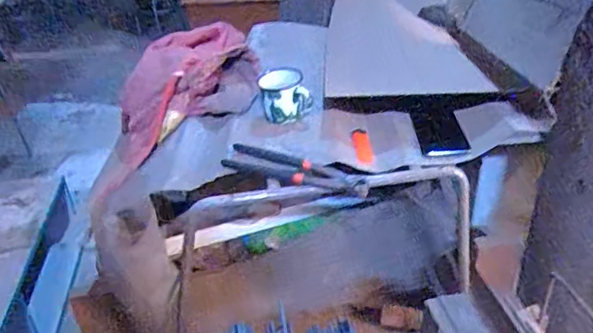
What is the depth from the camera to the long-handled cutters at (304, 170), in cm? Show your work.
Edge pixels: (229, 158), (366, 195)
Real size across the view ≈ 21.2 cm
Apparent size = √((366 - 229)² + (195 - 158)²) = 142 px
Focal length ≈ 530 px
Distance = focal length · real size / apparent size = 530 · 21.2 / 142 = 79.1 cm
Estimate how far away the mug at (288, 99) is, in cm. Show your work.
Edge pixels: (278, 68), (291, 121)
Real size across the view ≈ 9.2 cm
Apparent size = √((291 - 278)² + (121 - 68)²) = 55 px
Distance = focal length · real size / apparent size = 530 · 9.2 / 55 = 88.7 cm
